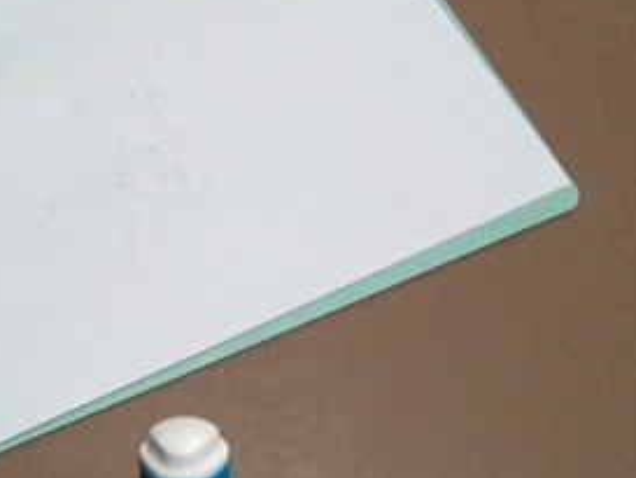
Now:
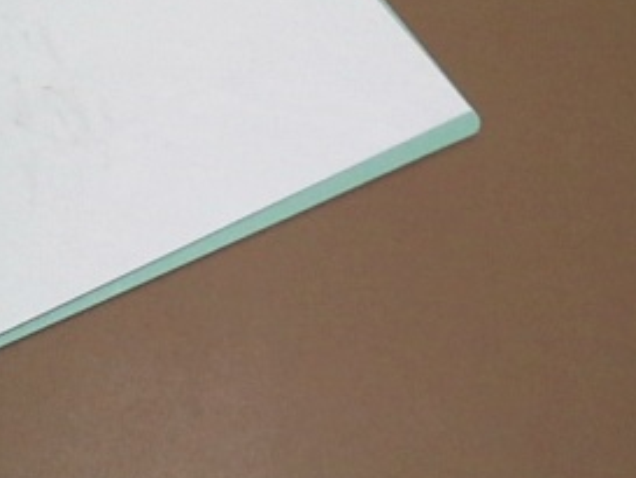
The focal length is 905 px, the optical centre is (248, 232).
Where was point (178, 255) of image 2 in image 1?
[268, 327]
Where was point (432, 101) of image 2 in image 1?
[531, 172]
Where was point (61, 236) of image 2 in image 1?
[157, 303]
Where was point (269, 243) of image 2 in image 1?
[358, 318]
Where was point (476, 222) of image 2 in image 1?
[568, 304]
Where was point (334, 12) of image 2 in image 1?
[437, 75]
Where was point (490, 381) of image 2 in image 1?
[571, 472]
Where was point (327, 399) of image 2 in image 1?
out of view
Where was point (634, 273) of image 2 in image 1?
out of view
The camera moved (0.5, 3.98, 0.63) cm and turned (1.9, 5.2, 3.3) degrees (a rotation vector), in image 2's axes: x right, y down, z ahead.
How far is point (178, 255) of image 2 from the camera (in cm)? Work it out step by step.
Same point in image 1: (268, 327)
Lens distortion: small
Without the rotation = (268, 327) rotated by (-1.9, -5.2, -3.3) degrees = (192, 359)
Parallax in y = 359 − 255 = 104 px
Pixels from centre = 359 − 232 = 127 px
Depth = (focal length × move down − pixels from centre × move ahead) ÷ parallax = (905 × 3.98 − 127 × 0.63) ÷ 104 = (3601.9 − 80.01) ÷ 104 = 3521.89 ÷ 104 = 33.9 cm
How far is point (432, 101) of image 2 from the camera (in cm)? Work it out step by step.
Same point in image 1: (531, 172)
Lens distortion: small
Without the rotation = (531, 172) rotated by (-1.9, -5.2, -3.3) degrees = (440, 190)
Parallax in y = 190 − 101 = 89 px
Pixels from centre = 190 − 232 = -42 px
Depth = (focal length × move down − pixels from centre × move ahead) ÷ parallax = (905 × 3.98 − (-42) × 0.63) ÷ 89 = (3601.9 − (-26.46)) ÷ 89 = 3628.36 ÷ 89 = 40.8 cm
